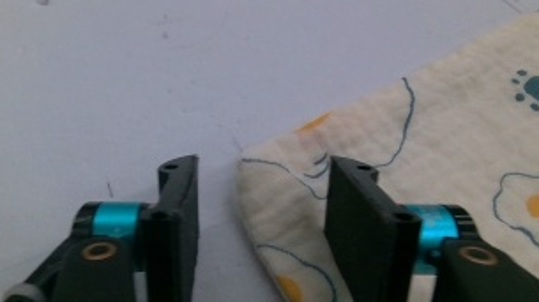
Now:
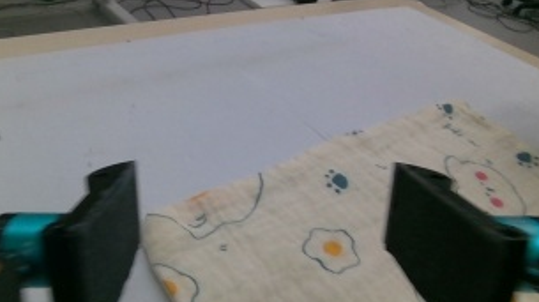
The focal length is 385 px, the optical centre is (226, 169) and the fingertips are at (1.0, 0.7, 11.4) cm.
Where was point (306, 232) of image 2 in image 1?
[494, 180]
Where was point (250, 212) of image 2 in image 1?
[398, 148]
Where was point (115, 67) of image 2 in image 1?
out of view
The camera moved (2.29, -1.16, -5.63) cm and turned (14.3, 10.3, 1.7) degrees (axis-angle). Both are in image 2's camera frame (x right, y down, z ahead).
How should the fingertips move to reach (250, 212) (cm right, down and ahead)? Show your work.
In image 1: (398, 148)
Lens distortion: small
With the camera's turn undone = (398, 148) rotated by (-14.3, -10.3, -1.7) degrees = (323, 240)
Parallax in x = 323 - 250 = 73 px
Pixels from centre = 323 - 226 = 97 px
Depth = (focal length * move right - pixels from centre * move ahead) / parallax = (385 * 2.29 - 97 * (-5.63)) / 73 = (881.65 - (-546.11)) / 73 = 1427.76 / 73 = 19.6 cm
Right of the camera = (x - centre x) * depth / focal length = (250 - 226) * 19.6 / 385 = 1.2 cm
Down from the camera = (y - centre y) * depth / focal length = (212 - 169) * 19.6 / 385 = 2.2 cm
From the fingertips = (right, down, depth) - fingertips = (1.2, 2.2, 19.6) - (1.0, 0.7, 11.4) = (0.2, 1.5, 8.2) cm
Is that point where the fingertips would close? no
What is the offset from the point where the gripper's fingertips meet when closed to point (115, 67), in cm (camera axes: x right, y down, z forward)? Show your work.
In image 1: out of view, so can't triangulate
Estimated depth: about 29.4 cm
Right of the camera = (x - centre x) * depth / focal length = (115 - 226) * 29.4 / 385 = -8.5 cm
Down from the camera = (y - centre y) * depth / focal length = (67 - 169) * 29.4 / 385 = -7.8 cm
From the fingertips = (right, down, depth) - fingertips = (-8.5, -7.8, 29.4) - (1.0, 0.7, 11.4) = (-9.5, -8.5, 18.0) cm
Is that point where the fingertips would close? no
